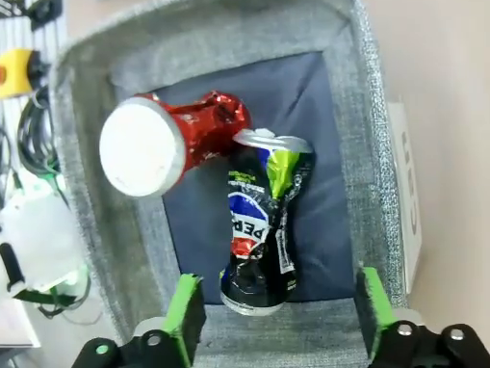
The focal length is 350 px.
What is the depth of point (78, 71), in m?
0.23
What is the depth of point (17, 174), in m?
0.51
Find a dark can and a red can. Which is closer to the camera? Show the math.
Dark can: pixel (261, 229), depth ≈ 24.0 cm
Red can: pixel (167, 139), depth ≈ 16.0 cm
Comparison: 16.0 < 24.0
Closer: red can
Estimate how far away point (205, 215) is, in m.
0.29
